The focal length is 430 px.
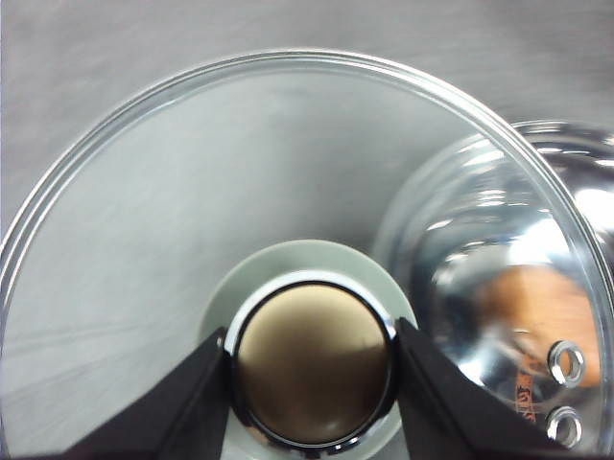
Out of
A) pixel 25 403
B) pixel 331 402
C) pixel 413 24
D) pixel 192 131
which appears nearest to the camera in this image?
pixel 331 402

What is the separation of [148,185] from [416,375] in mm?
408

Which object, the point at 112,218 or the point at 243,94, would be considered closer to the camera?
the point at 112,218

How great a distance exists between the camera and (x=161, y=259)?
0.419m

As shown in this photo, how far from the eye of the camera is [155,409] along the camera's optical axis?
0.080m

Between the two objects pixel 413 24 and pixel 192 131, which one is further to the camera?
pixel 413 24

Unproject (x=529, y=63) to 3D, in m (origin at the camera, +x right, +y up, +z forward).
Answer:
(0.224, 0.177, 0.469)

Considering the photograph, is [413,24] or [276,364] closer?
[276,364]

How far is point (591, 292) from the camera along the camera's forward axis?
0.170 metres

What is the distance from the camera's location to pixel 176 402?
8.2 cm

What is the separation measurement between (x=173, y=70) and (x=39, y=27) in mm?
179

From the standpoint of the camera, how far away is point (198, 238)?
425 mm

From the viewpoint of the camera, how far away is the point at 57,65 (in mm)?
494

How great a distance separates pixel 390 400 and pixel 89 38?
1.813 ft

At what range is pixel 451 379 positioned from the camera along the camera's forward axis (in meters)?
0.091

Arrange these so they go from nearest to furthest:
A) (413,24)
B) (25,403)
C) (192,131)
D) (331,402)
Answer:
(331,402)
(25,403)
(192,131)
(413,24)

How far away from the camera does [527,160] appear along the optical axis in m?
0.181

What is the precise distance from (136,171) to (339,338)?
401mm

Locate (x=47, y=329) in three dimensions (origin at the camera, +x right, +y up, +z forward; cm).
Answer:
(-24.9, -9.2, 40.2)

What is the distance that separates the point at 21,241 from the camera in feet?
0.521

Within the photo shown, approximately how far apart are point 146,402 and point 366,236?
345 mm

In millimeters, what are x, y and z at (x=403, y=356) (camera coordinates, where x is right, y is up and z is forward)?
(20, -30, 105)

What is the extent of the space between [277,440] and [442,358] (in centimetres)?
4.4
